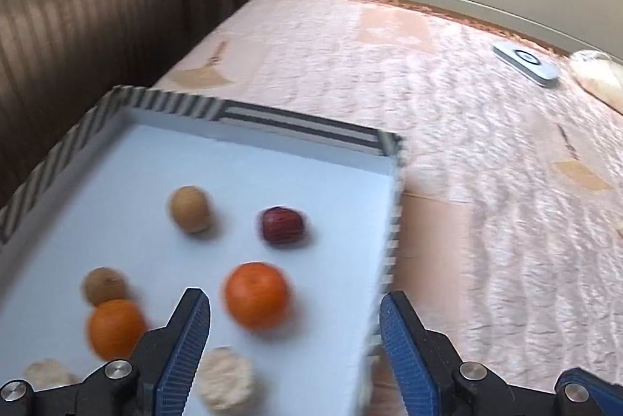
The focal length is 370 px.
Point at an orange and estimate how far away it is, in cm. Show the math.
Position in the image: (255, 288)
Edge pixels: (256, 262), (256, 330)
Size in the image = 330 - 262 = 68 px
Physical size ≈ 3.2 cm
Depth = focal length · physical size / size in the image = 370 · 3.2 / 68 = 17.4 cm
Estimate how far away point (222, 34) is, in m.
0.414
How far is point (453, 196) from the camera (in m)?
0.251
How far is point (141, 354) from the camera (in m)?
0.082
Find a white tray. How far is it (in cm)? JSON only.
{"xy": [13, 307], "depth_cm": 17.5}
